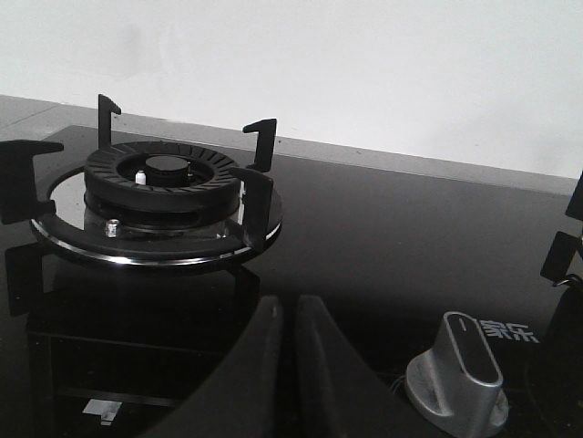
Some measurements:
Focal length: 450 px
Of the surface at 442,67 and the surface at 90,393, which one is farther from the camera?
A) the surface at 90,393
B) the surface at 442,67
Answer: B)
If I'm looking through this camera, how far away is the surface at 317,19?
A) 131.8cm
B) 54.5cm
C) 205.0cm
D) 84.8cm
Answer: B)
what's the real distance the surface at 230,383 to the surface at 281,77
A) 35.0cm
B) 53.7cm
Answer: B)
What's the length of the vector from the surface at 90,393 to the surface at 442,67?
A) 77.8cm
B) 24.1cm
C) 35.6cm
D) 52.6cm
Answer: D)
distance camera the surface at 281,77
A) 165.6cm
B) 81.7cm
C) 116.3cm
D) 57.4cm
Answer: D)
Does the surface at 239,254 sit beyond the 13cm mark from the camera?
A) No
B) Yes
Answer: B)
Tell me how far into the scene the surface at 216,36 sits, measured from the camera.
A) 224.6cm
B) 111.8cm
C) 27.7cm
D) 55.7cm
Answer: D)
How far does the camera sit from the surface at 230,383?
A) 7.0cm
B) 3.5cm
C) 0.9cm
D) 1.8cm
Answer: A)
